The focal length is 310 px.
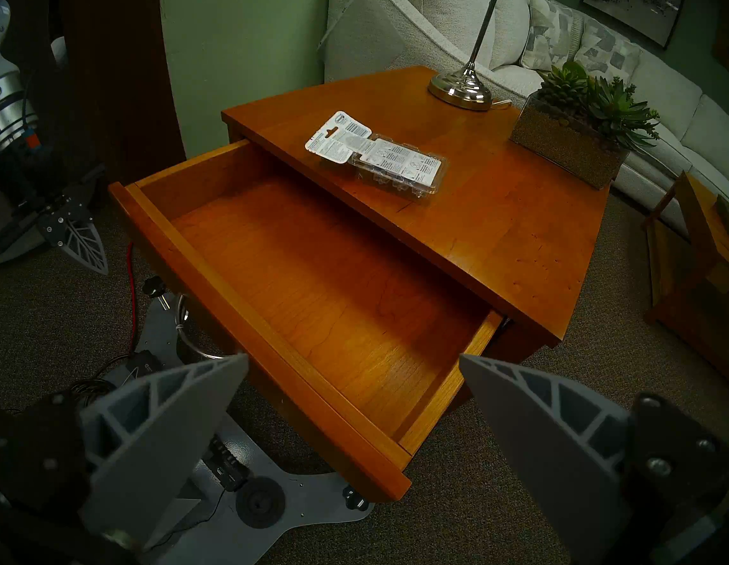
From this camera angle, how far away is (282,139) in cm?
42.3

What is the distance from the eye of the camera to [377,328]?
1.256ft

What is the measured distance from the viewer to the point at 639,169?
1628mm

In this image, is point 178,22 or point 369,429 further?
point 178,22

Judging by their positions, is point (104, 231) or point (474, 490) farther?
point (104, 231)

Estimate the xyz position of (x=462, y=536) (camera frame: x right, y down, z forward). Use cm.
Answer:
(23.6, 60.6, 65.8)

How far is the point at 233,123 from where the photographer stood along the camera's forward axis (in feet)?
1.47

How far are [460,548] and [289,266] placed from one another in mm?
762

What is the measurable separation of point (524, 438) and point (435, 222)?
12.37 inches

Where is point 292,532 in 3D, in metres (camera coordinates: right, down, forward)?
(-0.156, 0.551, 0.614)

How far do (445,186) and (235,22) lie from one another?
74.4 centimetres

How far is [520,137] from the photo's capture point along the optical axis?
1.809 feet

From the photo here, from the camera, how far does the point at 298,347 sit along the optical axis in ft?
1.15

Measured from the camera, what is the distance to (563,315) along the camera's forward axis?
1.024ft

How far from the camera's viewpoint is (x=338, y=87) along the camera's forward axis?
583 millimetres

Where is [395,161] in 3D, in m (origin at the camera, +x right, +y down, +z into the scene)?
(0.039, -0.150, 0.379)

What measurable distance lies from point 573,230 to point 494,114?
37.2 centimetres

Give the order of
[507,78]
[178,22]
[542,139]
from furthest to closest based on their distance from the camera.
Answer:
1. [507,78]
2. [178,22]
3. [542,139]

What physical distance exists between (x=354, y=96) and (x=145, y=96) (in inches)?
19.32

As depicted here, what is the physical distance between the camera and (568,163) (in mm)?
525

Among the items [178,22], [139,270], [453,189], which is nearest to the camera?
[453,189]

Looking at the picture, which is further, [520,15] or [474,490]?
[520,15]

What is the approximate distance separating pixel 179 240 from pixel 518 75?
1.82 metres
